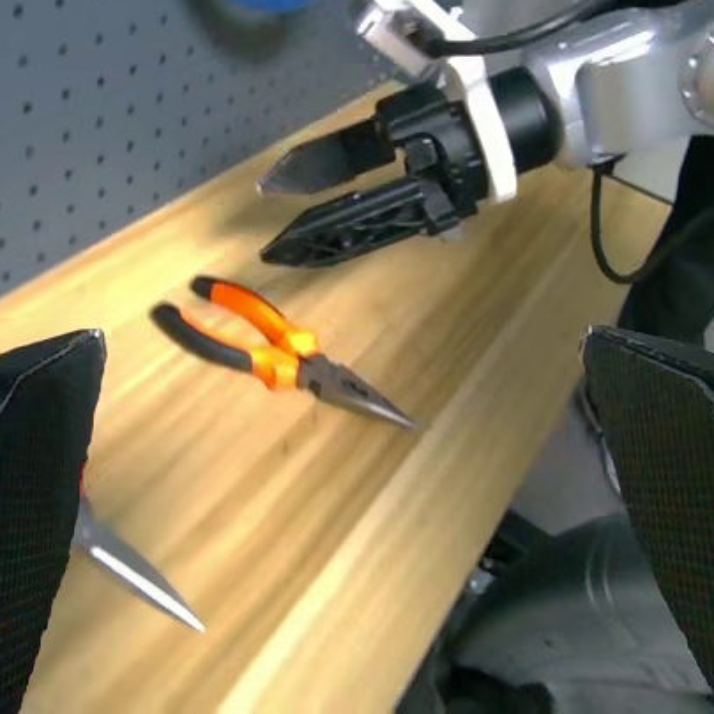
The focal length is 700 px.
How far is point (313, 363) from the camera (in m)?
0.380
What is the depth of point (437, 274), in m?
0.481
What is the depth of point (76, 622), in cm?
28.1
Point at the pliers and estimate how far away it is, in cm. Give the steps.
Pixel: (287, 364)
Edges: (274, 389), (301, 329)
Apparent size = √((301 - 274)² + (389 - 329)²) = 66 px
Actual size ≈ 3.7 cm
Depth = focal length × actual size / apparent size = 700 × 3.7 / 66 = 39.2 cm
